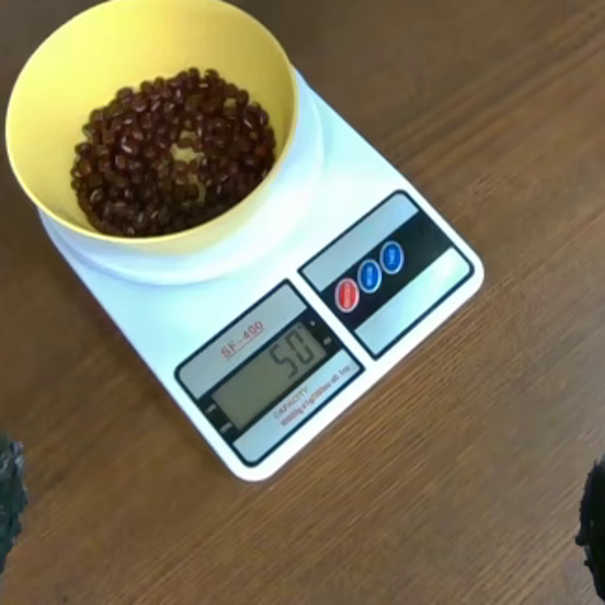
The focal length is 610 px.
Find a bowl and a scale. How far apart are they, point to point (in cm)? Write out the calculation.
Bowl: at (164, 244), depth ≈ 23.5 cm
Scale: at (358, 280), depth ≈ 28.7 cm
Gap across the image ≈ 8.0 cm
Depth gap = 28.7 − 23.5 = 5.2 cm
Straight-line distance = √(gap across the image² + depth gap²) = √(8.0² + 5.2²) = 9.5 cm
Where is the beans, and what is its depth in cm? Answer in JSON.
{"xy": [172, 144], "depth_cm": 28.3}
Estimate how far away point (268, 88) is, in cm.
27.9
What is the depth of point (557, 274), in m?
0.308
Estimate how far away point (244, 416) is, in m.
0.267
